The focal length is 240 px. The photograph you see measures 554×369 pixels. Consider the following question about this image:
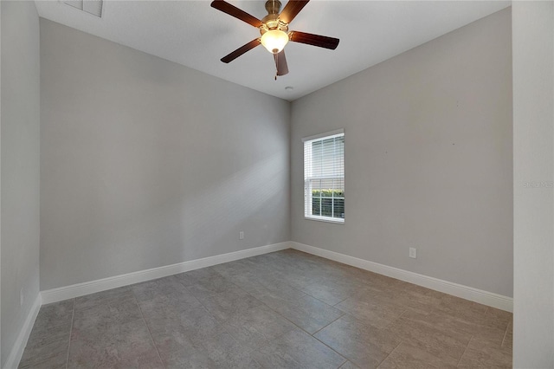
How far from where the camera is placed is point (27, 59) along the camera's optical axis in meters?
2.01

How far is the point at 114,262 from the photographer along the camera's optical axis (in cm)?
280

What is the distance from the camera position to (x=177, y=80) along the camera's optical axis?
3.32 metres

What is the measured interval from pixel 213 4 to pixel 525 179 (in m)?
2.16

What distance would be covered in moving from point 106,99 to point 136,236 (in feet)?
5.48

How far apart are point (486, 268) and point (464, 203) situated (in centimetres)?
66

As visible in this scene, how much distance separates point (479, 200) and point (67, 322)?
4058mm

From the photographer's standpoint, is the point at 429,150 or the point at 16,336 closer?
the point at 16,336

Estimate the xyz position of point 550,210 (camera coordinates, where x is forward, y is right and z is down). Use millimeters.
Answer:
(1045, 1203, 112)

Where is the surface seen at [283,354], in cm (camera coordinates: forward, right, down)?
(167, 5, 120)

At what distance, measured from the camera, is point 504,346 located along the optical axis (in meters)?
1.74

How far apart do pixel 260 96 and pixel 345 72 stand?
150cm

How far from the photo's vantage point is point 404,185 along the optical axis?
301 centimetres

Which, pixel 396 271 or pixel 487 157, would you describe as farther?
pixel 396 271

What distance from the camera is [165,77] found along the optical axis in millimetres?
3215

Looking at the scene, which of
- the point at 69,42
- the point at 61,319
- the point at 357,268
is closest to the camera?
the point at 61,319

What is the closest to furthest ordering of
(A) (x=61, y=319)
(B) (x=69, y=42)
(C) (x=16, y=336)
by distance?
(C) (x=16, y=336) → (A) (x=61, y=319) → (B) (x=69, y=42)

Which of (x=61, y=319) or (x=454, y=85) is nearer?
(x=61, y=319)

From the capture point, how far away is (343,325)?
203 cm

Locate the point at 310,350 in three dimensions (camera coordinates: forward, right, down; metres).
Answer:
(1.72, 0.24, 1.20)

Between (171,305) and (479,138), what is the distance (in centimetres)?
355

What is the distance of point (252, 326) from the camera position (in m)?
2.01

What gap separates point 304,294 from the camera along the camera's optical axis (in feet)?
8.64
